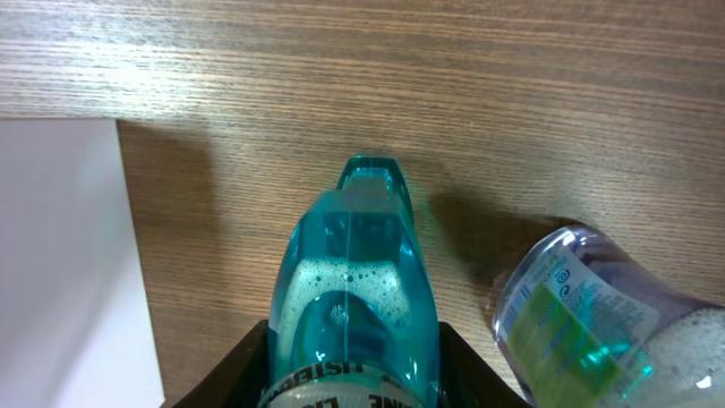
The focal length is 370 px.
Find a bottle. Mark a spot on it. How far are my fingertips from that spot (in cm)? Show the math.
Where the fingertips would meet: at (358, 337), depth ~ 9.5 cm
Bottle: at (354, 319), depth ~ 7.0 cm
Forward = object depth - fingertip depth = 7.0 - 9.5 = -2.5 cm
Right of the fingertips ~ -0.1 cm
Down from the fingertips ~ -1.3 cm
Total distance = sqrt(forward**2 + right**2 + down**2) = sqrt((-2.5)**2 + (-0.1)**2 + (-1.3)**2) = 2.8 cm
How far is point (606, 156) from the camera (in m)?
0.189
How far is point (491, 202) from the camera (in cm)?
19.9
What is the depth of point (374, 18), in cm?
18.3
